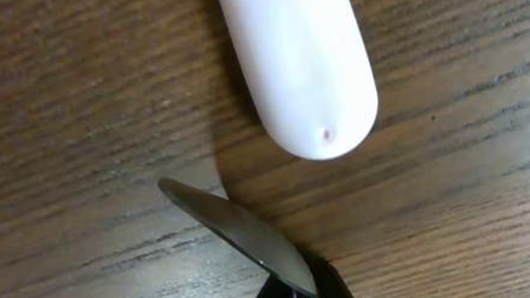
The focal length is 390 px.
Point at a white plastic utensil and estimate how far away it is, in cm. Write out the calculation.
Location: (287, 7)
Edges: (238, 53), (352, 14)
Apparent size = √((352 − 238)² + (53 − 14)²) = 120 px
Real size ≈ 2.1 cm
Distance = focal length × real size / apparent size = 390 × 2.1 / 120 = 6.8 cm
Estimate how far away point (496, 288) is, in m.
0.096
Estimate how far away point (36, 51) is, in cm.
7.4
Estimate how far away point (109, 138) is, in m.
0.081
